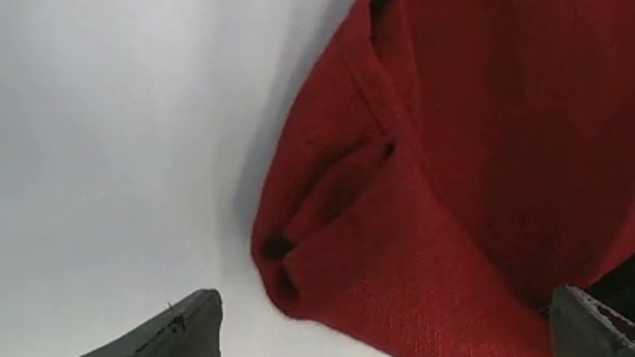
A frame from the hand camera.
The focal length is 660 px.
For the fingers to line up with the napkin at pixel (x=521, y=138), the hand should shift 5 cm to the right.
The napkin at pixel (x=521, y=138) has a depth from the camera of 24 cm.
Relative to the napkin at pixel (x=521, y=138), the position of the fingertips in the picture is lower.
